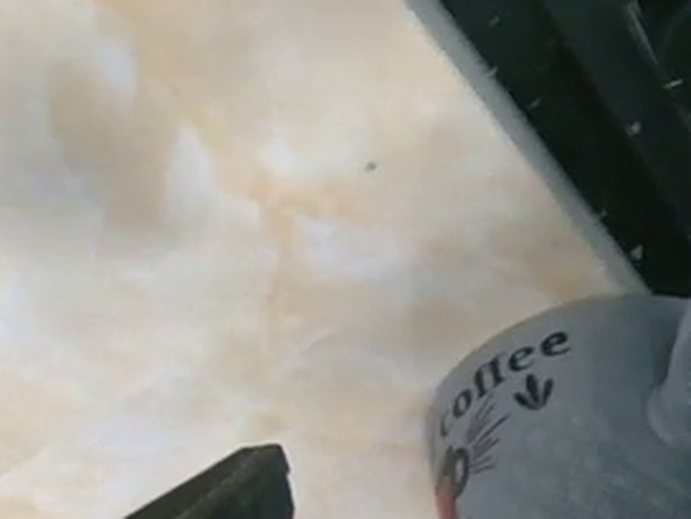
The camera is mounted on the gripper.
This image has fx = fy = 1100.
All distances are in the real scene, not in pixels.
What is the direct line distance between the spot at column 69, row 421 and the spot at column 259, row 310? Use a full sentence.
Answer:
The distance separating the spot at column 69, row 421 and the spot at column 259, row 310 is roughly 4.3 centimeters.
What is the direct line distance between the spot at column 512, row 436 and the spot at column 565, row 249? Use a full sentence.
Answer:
The distance separating the spot at column 512, row 436 and the spot at column 565, row 249 is roughly 3.3 centimeters.
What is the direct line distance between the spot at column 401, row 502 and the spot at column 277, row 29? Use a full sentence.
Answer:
The distance separating the spot at column 401, row 502 and the spot at column 277, row 29 is roughly 11.6 centimeters.
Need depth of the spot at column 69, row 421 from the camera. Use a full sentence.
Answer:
From where the picture was taken, the spot at column 69, row 421 is about 20.1 centimeters away.
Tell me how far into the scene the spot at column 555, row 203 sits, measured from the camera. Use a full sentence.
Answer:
The spot at column 555, row 203 sits 17.3 centimeters from the camera.
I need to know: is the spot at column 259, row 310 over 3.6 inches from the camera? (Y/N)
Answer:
Y.
